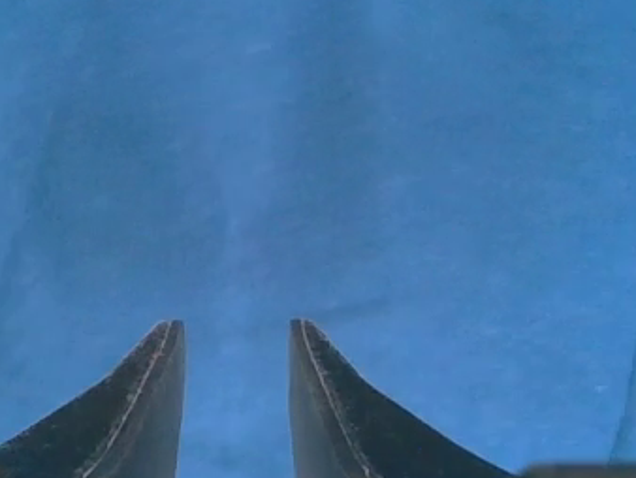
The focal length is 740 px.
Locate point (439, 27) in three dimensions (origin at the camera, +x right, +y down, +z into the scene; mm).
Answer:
(26, -46, 165)

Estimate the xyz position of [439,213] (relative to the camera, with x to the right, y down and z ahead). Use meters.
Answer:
(0.029, -0.006, 0.183)

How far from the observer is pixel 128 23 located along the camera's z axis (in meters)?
0.162

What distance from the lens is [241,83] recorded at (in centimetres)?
16.9

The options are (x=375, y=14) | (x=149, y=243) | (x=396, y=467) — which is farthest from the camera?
(x=149, y=243)

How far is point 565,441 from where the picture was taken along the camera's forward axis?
21.0 cm

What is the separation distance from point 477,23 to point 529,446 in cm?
11.6

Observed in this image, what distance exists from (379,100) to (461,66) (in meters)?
0.019

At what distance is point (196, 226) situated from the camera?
0.183m

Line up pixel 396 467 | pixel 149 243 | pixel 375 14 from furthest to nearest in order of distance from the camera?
pixel 149 243 > pixel 375 14 > pixel 396 467

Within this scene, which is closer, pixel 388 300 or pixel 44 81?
pixel 44 81

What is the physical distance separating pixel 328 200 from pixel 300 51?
3.6cm

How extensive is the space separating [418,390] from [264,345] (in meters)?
0.043

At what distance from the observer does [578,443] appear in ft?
0.691

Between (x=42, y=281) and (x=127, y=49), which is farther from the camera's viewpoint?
(x=42, y=281)

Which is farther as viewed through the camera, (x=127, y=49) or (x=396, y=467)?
(x=127, y=49)

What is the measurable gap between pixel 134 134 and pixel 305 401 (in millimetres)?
90

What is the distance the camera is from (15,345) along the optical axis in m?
0.196

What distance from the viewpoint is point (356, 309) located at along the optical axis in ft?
0.632

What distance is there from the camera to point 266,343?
19.6 centimetres

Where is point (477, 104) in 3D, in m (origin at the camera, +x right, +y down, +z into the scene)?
(0.036, -0.031, 0.172)

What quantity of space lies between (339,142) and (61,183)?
6.9cm

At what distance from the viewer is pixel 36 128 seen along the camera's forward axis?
172mm
